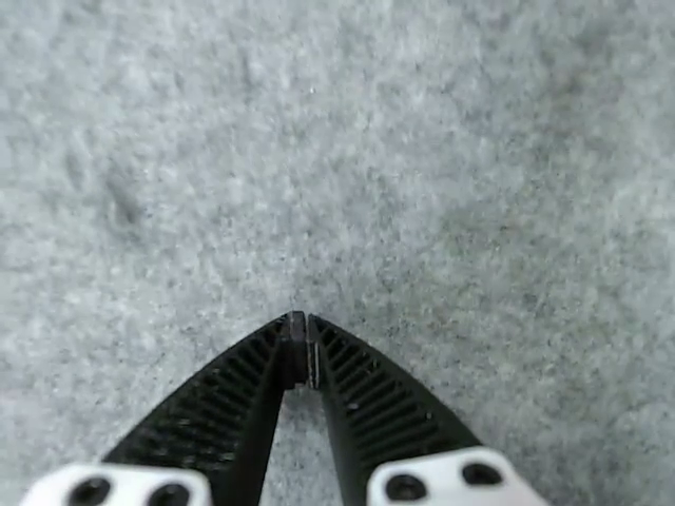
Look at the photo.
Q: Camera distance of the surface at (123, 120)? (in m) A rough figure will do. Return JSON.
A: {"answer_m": 0.13}
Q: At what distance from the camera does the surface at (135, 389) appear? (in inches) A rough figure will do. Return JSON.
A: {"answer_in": 5}
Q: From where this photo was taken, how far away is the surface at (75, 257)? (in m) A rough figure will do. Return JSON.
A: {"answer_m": 0.13}
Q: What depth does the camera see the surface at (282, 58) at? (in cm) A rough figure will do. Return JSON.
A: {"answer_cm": 13}
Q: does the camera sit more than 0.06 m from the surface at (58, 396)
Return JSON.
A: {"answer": true}
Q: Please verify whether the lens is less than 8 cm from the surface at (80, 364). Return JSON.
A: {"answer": false}
